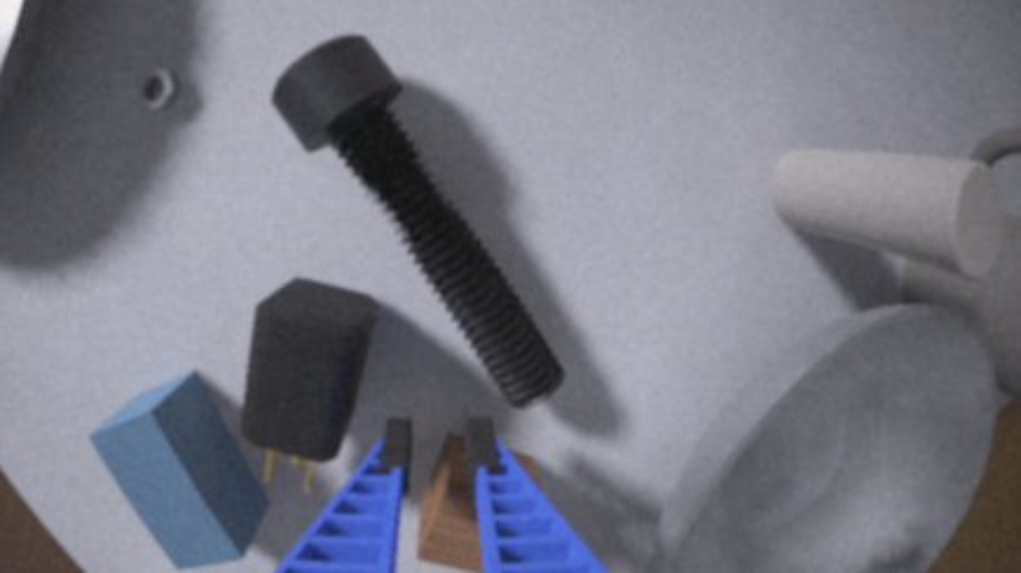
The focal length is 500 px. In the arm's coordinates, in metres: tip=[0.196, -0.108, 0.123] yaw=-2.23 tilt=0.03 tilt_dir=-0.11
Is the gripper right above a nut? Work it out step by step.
Nut: pixel (153, 83)
Where the gripper would land: (440, 393)
Offset right in the image ≈ -0.091 m
Offset up in the image ≈ 0.109 m
Image right, in the arm's axes = (cos(yaw), sin(yaw)) = (cos(-2.23), sin(-2.23)) = (-0.612, -0.790)
Image up, in the arm's axes = (-sin(yaw), cos(yaw)) = (0.790, -0.612)
Move = offset right × image right + offset up × image up = -0.091 × (-0.612, -0.790) + 0.109 × (0.790, -0.612) = (0.142, 0.005) m
Target = tip + move = (0.196, -0.108) + (0.142, 0.005) = (0.338, -0.103) m
Distance to move = √(0.142² + 0.005²) = 0.142 m
Lined up (within 0.02 m)? 0.142 ≥ 0.02, so no
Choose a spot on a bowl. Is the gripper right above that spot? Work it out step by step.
Bowl: pixel (825, 482)
Where the gripper would land: (440, 393)
Offset right in the image ≈ 0.175 m
Offset up in the image ≈ -0.046 m
Image right, in the arm's axes = (cos(yaw), sin(yaw)) = (cos(-2.23), sin(-2.23)) = (-0.612, -0.790)
Image up, in the arm's axes = (-sin(yaw), cos(yaw)) = (0.790, -0.612)
Move = offset right × image right + offset up × image up = 0.175 × (-0.612, -0.790) + (-0.046) × (0.790, -0.612) = (-0.143, -0.110) m
Target = tip + move = (0.196, -0.108) + (-0.143, -0.110) = (0.053, -0.218) m
Distance to move = √((-0.143)² + (-0.110)²) = 0.180 m
Lined up (within 0.02 m)? 0.180 ≥ 0.02, so no
